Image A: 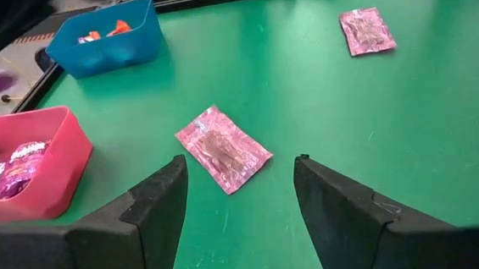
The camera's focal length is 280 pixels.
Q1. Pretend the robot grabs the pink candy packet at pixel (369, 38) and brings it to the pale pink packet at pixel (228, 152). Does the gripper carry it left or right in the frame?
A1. Left.

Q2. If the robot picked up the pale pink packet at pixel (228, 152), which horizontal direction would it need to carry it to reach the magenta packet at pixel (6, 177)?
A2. Left.

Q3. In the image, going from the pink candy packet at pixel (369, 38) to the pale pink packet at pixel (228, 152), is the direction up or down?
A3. Down.

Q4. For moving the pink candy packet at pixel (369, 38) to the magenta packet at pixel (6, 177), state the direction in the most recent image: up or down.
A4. Down.

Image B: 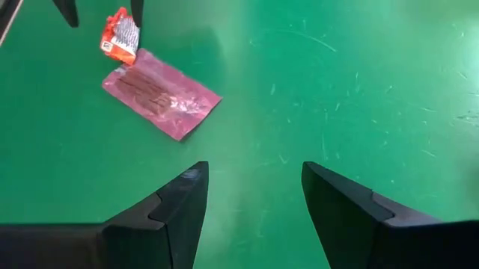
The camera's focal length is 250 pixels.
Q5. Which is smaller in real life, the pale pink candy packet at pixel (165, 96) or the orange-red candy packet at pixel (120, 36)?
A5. The orange-red candy packet.

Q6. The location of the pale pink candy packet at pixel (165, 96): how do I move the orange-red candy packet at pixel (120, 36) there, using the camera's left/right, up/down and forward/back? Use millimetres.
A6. Right: 50 millimeters / down: 64 millimeters / back: 12 millimeters.

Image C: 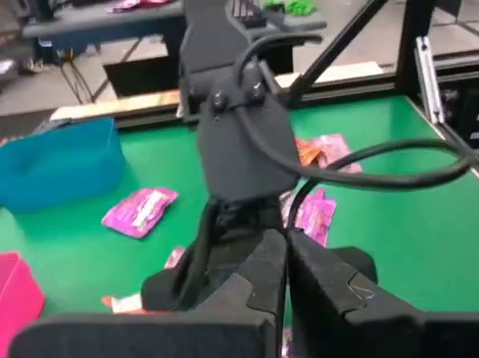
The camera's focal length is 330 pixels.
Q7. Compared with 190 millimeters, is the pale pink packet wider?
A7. No.

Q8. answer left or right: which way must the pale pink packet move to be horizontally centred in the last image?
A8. Right.

